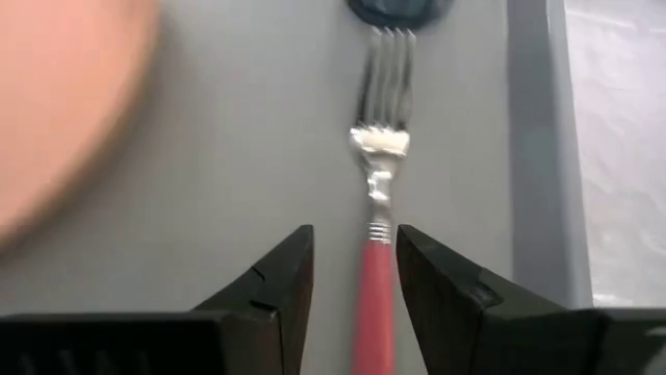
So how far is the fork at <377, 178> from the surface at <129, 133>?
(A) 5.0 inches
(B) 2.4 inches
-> (A) 5.0 inches
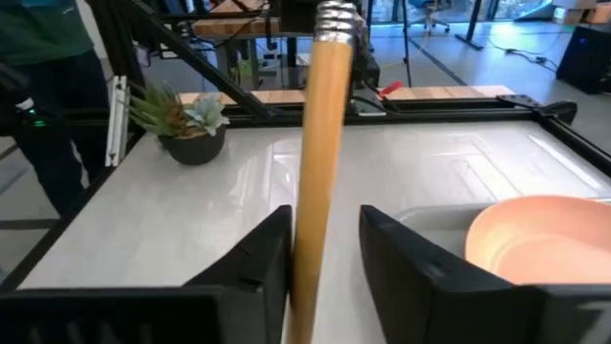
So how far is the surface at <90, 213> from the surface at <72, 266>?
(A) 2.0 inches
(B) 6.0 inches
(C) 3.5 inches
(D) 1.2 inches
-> (C) 3.5 inches
